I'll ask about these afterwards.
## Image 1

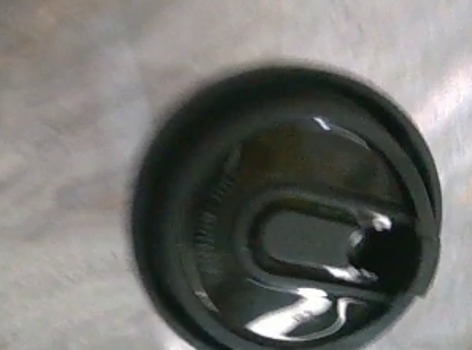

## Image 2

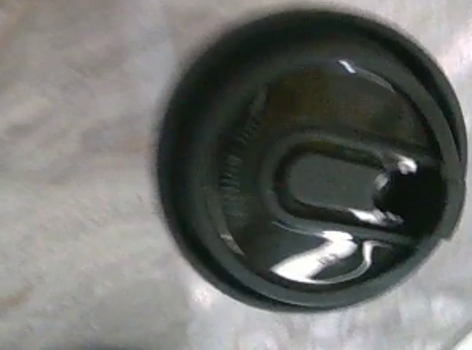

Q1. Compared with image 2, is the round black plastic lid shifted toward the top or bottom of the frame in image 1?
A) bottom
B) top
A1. A) bottom

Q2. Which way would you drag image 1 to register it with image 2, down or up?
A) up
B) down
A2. A) up

